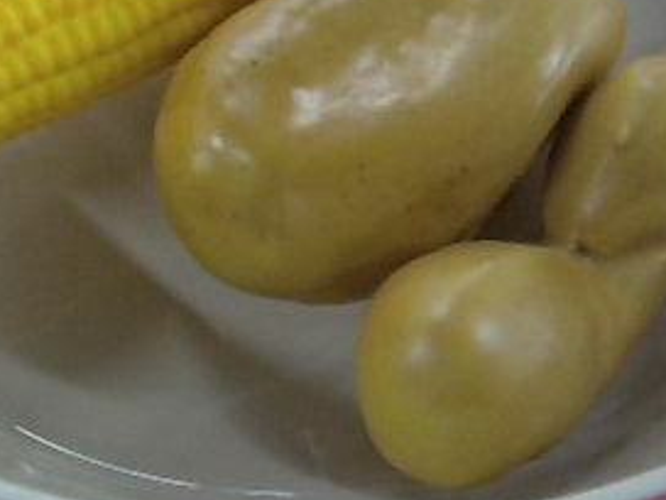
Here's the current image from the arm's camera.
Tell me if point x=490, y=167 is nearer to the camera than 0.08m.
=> No.
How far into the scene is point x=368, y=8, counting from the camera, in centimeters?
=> 17.9
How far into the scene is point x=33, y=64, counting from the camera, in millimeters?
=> 175
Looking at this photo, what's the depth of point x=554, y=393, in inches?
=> 6.9
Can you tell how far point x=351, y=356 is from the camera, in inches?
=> 8.0
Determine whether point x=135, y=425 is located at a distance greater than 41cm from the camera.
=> No.
